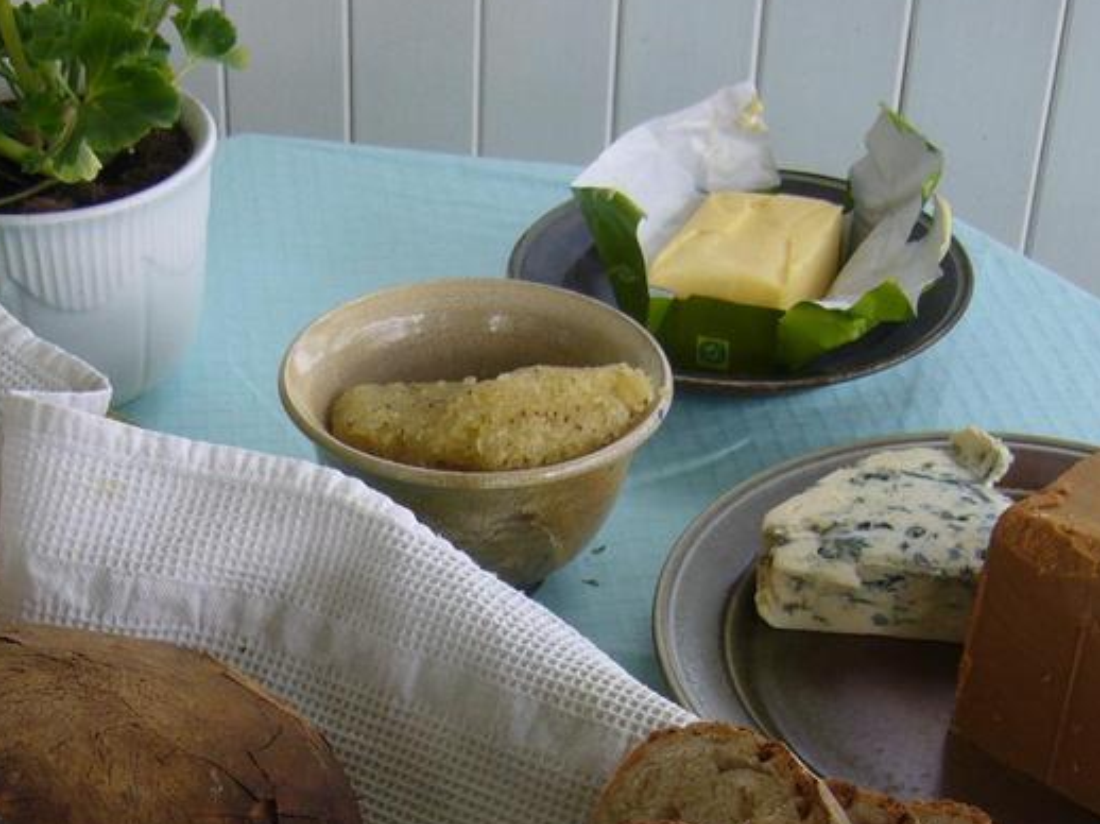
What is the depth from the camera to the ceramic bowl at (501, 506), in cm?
111.7
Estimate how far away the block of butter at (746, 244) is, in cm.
130.2
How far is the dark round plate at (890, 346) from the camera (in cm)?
133.4
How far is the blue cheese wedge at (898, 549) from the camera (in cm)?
106.0
